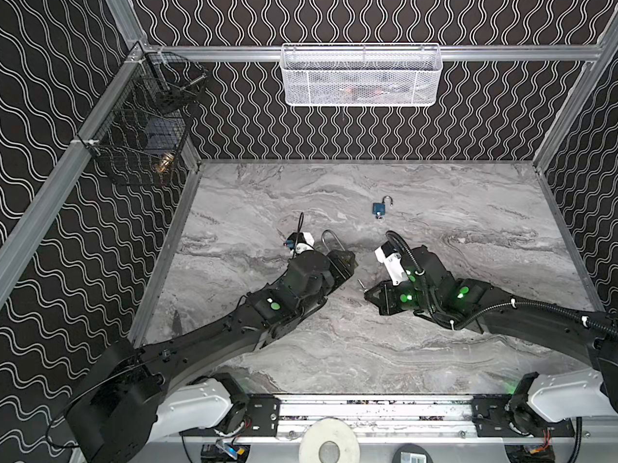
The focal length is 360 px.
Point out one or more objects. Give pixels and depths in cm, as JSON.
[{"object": "small blue padlock", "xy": [378, 209], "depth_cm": 109.0}, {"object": "large brass padlock", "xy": [322, 242], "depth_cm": 105.7}, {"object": "white wire mesh basket", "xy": [336, 77], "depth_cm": 61.6}, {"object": "white tape roll", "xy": [335, 430], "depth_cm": 73.8}, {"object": "black wire mesh basket", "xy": [142, 139], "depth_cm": 93.6}]
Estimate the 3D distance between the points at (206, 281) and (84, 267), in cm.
28.1
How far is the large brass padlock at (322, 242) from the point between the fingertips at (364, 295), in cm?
28.1
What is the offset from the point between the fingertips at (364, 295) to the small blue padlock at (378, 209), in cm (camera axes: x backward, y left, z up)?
-27.3, -5.4, 18.6
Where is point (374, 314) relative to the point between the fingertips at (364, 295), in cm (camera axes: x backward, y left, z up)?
-8.8, -2.9, -7.2
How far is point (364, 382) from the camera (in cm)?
80.5
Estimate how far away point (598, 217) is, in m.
0.97
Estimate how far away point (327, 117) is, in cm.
114.7
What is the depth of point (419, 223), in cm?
107.3
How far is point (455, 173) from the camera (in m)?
1.20
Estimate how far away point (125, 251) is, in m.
0.91
